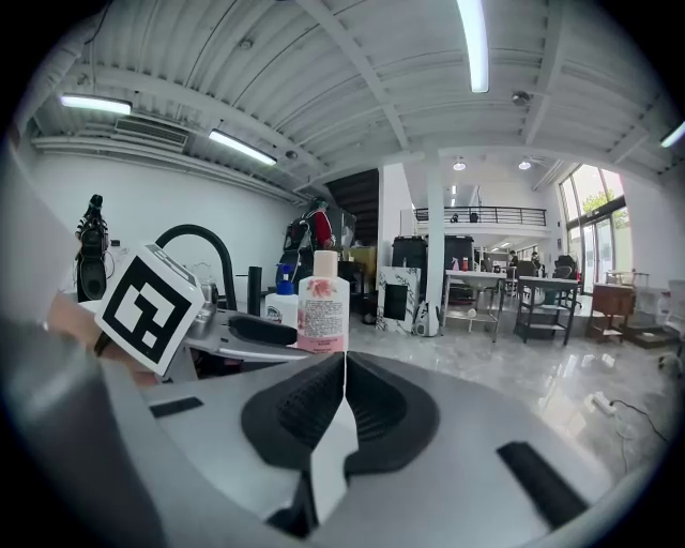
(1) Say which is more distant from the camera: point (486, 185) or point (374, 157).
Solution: point (486, 185)
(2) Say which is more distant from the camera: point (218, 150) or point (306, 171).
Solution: point (306, 171)
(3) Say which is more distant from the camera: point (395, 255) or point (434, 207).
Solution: point (395, 255)
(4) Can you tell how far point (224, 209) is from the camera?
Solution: 10.1 ft
